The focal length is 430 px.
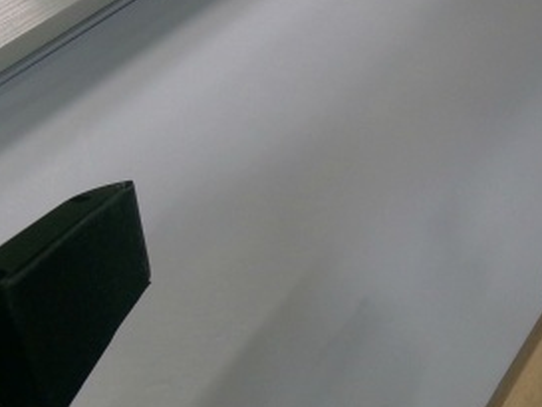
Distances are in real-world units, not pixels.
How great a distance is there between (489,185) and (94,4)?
213mm

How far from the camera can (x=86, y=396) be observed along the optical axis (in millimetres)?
136

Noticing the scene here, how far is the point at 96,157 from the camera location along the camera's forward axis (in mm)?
190

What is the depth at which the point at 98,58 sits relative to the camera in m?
0.228

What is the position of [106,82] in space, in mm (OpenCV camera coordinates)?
(-78, -58, 217)

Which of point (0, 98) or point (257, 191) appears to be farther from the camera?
point (0, 98)

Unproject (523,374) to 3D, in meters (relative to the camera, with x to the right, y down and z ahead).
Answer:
(0.080, 0.054, 0.127)

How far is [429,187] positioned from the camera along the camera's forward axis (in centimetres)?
15.5

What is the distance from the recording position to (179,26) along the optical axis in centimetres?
23.2

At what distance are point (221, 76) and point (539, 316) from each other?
0.537 ft

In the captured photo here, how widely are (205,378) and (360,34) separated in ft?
0.545

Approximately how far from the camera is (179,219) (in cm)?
16.6

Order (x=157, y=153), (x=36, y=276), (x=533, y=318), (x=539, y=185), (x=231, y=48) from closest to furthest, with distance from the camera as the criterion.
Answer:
(x=36, y=276) → (x=533, y=318) → (x=539, y=185) → (x=157, y=153) → (x=231, y=48)

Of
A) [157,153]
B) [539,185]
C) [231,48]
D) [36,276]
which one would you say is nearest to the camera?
[36,276]

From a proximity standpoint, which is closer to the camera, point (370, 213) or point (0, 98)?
point (370, 213)

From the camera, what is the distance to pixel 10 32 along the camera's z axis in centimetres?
22.4

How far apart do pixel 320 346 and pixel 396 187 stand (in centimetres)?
6.5

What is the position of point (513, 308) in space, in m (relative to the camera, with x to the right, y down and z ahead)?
(0.075, 0.033, 0.126)

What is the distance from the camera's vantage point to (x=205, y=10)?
0.774 ft

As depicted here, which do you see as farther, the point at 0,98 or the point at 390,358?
the point at 0,98

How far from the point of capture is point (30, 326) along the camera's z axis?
0.067 meters

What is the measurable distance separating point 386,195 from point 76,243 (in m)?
0.110

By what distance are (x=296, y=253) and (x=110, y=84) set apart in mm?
130
